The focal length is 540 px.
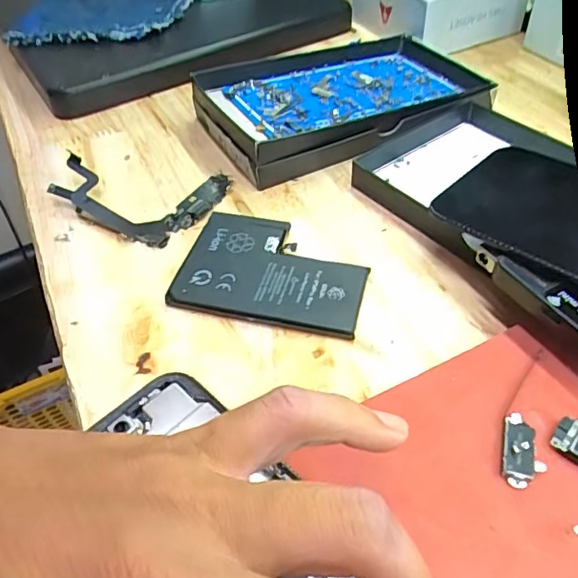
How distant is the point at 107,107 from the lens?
37.7 centimetres

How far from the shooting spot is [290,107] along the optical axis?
0.327m

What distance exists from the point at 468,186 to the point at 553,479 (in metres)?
0.133

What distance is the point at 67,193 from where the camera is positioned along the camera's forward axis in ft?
0.993

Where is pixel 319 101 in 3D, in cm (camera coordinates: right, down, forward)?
(1.9, -11.8, 33.7)

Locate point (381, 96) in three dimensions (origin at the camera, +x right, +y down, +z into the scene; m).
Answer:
(0.059, -0.123, 0.343)

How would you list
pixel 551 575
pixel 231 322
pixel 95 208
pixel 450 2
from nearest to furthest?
pixel 551 575 < pixel 231 322 < pixel 95 208 < pixel 450 2

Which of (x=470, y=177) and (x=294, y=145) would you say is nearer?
(x=470, y=177)

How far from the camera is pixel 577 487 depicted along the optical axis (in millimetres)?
180

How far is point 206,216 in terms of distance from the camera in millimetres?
294

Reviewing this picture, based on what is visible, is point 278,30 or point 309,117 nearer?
point 309,117

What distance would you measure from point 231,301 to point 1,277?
793 millimetres

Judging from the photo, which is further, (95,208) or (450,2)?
(450,2)

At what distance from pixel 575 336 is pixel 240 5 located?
0.368 metres

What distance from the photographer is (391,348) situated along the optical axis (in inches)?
9.13

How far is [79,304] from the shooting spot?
25.5 cm

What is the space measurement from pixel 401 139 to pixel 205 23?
214mm

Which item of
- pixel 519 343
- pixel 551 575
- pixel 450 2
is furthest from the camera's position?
pixel 450 2

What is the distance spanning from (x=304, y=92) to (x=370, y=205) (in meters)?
0.099

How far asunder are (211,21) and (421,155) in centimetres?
22.9

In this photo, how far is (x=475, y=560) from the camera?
0.167 meters

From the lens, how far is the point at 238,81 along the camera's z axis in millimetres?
356

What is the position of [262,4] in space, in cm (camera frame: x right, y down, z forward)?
(-2.2, -23.4, 44.3)
